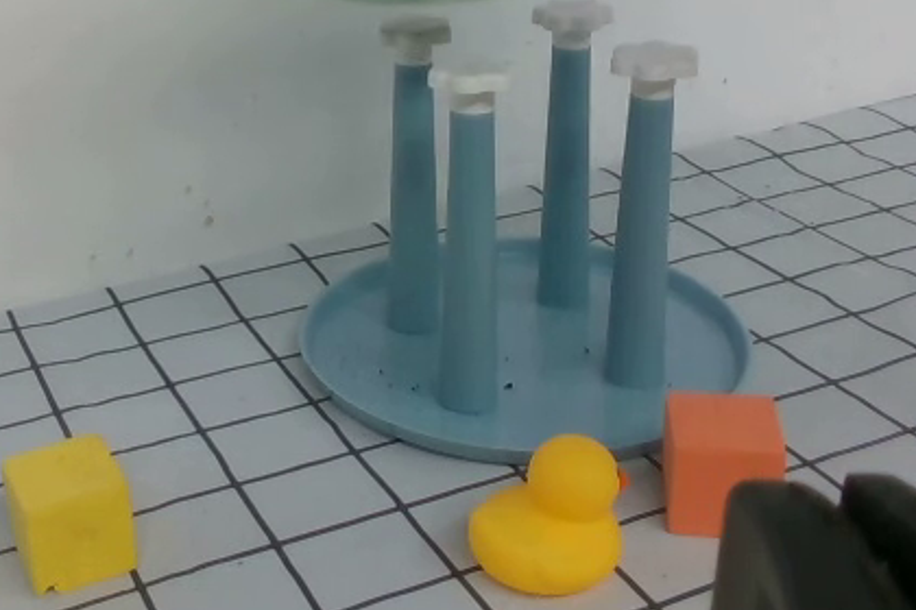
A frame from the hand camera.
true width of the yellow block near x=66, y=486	3.7cm
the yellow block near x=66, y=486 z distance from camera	42.5cm
